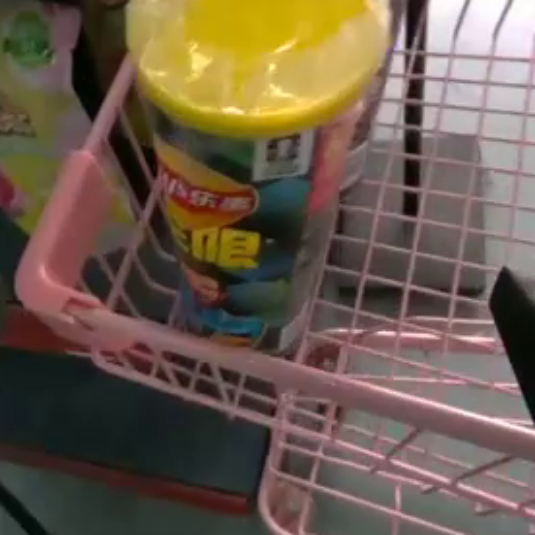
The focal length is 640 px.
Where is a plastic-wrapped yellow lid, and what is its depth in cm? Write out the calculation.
Pixel: (258, 33)
Edge pixels: (128, 48), (386, 48)
Span in pixels = 386 − 128 = 258 px
True span ≈ 6.7 cm
Depth = focal length × true span ÷ span in pixels = 640 × 6.7 ÷ 258 = 16.6 cm
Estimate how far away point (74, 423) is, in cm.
92.9
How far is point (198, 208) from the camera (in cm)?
21.0
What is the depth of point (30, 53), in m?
0.394
